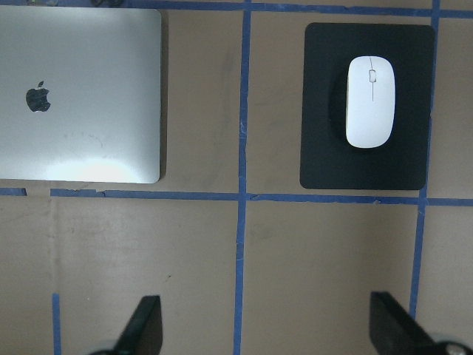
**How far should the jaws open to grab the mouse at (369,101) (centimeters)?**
That'd be about 5.8 cm.

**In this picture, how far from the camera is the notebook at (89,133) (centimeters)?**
Depth: 43.2 cm.

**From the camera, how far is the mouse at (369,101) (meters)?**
Looks like 0.410 m.

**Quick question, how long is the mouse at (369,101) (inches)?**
4.4 in or so.

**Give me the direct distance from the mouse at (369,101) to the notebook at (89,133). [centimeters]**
About 34.7 cm apart.

